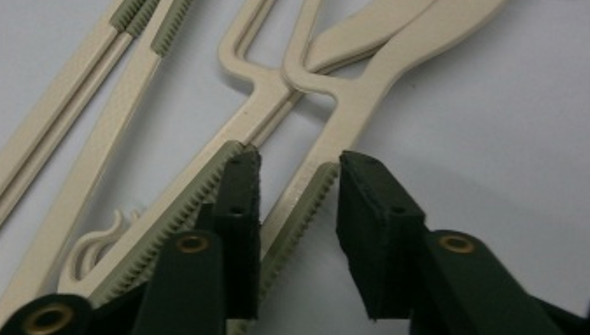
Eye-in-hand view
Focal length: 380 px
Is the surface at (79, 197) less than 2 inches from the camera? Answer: No
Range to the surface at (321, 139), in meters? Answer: 0.122 meters
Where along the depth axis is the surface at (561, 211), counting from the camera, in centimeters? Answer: 11.5 centimeters
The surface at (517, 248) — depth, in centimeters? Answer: 11.3 centimeters
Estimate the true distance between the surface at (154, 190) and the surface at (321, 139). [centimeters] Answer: 6.1 centimeters
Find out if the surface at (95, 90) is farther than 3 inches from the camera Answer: Yes
